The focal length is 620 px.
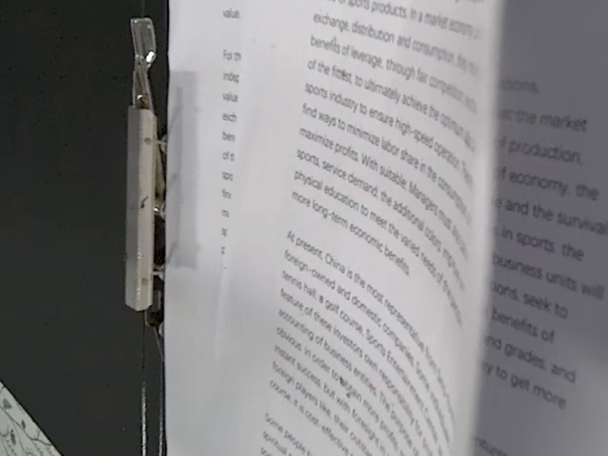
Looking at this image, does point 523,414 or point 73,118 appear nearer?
point 523,414

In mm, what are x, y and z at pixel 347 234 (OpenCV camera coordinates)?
(14, 2, 182)

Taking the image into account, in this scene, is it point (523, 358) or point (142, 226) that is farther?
point (142, 226)

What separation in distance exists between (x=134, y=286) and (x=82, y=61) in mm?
130

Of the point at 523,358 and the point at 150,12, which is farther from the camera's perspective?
the point at 150,12

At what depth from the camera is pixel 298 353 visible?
20.7cm

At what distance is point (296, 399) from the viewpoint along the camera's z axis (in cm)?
21.1

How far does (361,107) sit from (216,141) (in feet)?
0.245

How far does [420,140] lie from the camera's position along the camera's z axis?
157mm

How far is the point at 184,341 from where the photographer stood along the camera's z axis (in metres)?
0.264

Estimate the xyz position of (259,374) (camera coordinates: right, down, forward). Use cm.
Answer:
(-1.3, 4.8, 22.7)

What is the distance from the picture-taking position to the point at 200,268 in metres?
0.249

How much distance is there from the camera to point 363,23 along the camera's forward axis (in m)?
0.169

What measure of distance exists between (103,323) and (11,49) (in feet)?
0.564

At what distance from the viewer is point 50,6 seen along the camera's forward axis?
0.355 metres

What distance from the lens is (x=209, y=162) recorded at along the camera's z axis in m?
0.236

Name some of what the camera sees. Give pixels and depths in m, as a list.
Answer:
- top sheet (357, 66): 0.172 m
